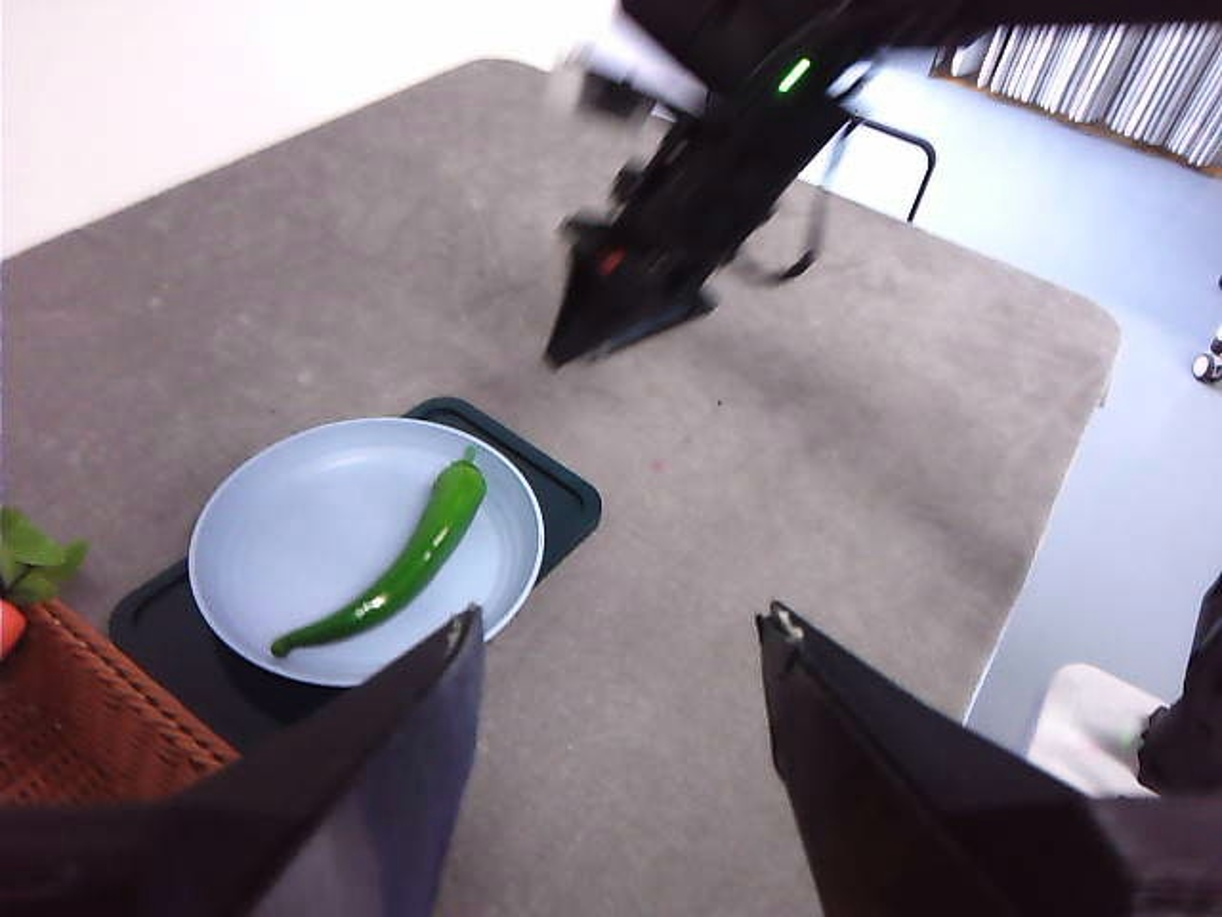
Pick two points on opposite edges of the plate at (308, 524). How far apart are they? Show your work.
Real size ≈ 20.7 cm
Opposite edges: (197, 603), (529, 489)
Apparent size = √((529 - 197)² + (603 - 489)²) = 351 px
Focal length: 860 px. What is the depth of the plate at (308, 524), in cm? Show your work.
Distance from the camera = focal length × real size / apparent size = 860 × 20.7 / 351 = 50.7 cm
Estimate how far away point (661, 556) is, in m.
0.575
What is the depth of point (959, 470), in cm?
66.5
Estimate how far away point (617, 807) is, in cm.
44.9
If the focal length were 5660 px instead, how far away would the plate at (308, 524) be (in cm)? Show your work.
Distance from the camera = focal length × real size / apparent size = 5660 × 20.7 / 351 = 333.8 cm
